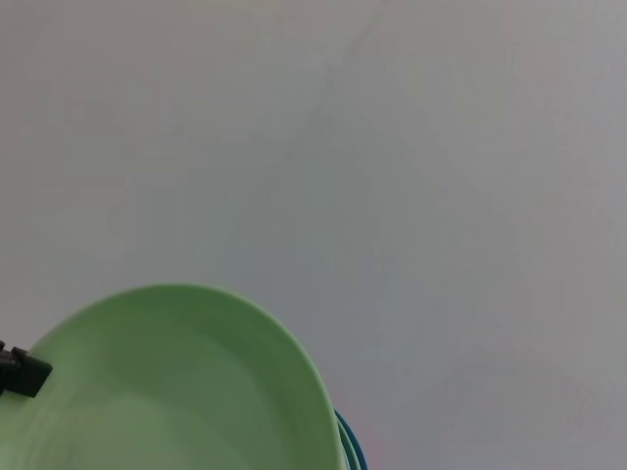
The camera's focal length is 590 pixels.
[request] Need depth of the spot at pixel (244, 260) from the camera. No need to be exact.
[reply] Close to 59cm.
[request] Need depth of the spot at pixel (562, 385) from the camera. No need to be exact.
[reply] Close to 51cm.
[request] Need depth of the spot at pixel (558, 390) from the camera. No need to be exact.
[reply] Close to 51cm.
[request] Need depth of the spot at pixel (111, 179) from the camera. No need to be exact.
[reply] Close to 63cm.
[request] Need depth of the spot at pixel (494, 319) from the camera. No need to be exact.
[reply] Close to 54cm.
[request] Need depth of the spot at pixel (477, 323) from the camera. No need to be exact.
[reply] Close to 54cm.
